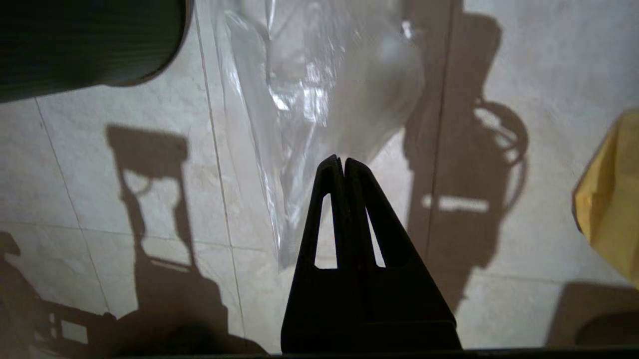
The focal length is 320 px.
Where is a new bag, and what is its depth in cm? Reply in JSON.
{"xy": [319, 84], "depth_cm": 39.0}
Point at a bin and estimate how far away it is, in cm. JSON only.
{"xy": [75, 45], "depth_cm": 27.8}
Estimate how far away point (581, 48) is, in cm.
32.2
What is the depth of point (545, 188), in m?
0.381
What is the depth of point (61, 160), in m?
0.542
